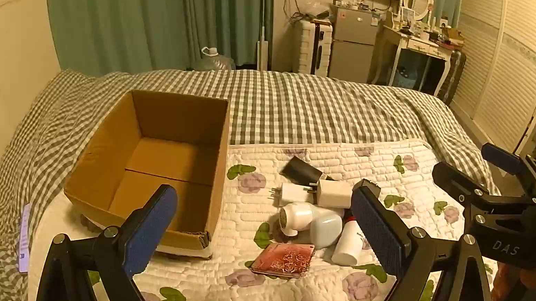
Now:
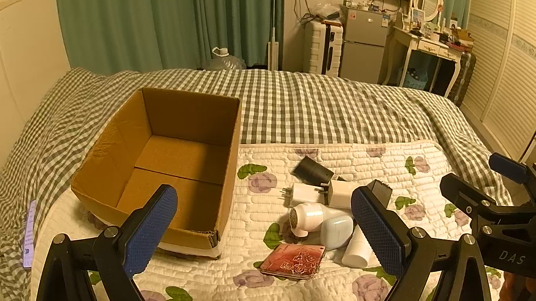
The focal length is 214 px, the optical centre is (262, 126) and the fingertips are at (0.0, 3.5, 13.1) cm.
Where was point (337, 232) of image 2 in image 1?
[326, 231]
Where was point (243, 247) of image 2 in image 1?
[234, 247]
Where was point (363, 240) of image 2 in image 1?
[352, 239]
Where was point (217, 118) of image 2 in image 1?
[206, 120]
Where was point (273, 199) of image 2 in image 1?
[262, 199]
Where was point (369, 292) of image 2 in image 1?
[359, 290]
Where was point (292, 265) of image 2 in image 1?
[283, 264]
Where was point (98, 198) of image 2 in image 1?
[91, 201]
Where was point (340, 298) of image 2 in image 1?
[331, 295]
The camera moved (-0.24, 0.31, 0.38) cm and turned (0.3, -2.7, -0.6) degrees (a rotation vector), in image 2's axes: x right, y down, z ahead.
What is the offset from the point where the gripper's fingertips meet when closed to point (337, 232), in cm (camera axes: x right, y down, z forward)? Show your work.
Same point in image 1: (326, 231)
Lens distortion: too large to triangulate
Depth by eye ~ 24.8 cm
Right of the camera ~ 10.1 cm
Down from the camera ~ 14.2 cm
Offset = (right, down, depth) - fingertips = (10.1, 14.2, 24.8) - (0.0, 3.5, 13.1) = (10.1, 10.7, 11.7) cm
Between the fingers? no
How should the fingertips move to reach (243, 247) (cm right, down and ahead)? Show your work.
Same point in image 1: (234, 247)
Lens distortion: too large to triangulate
Depth by eye ~ 26.3 cm
Right of the camera ~ -2.7 cm
Down from the camera ~ 16.8 cm
Offset = (right, down, depth) - fingertips = (-2.7, 16.8, 26.3) - (0.0, 3.5, 13.1) = (-2.7, 13.3, 13.2) cm
Between the fingers? no
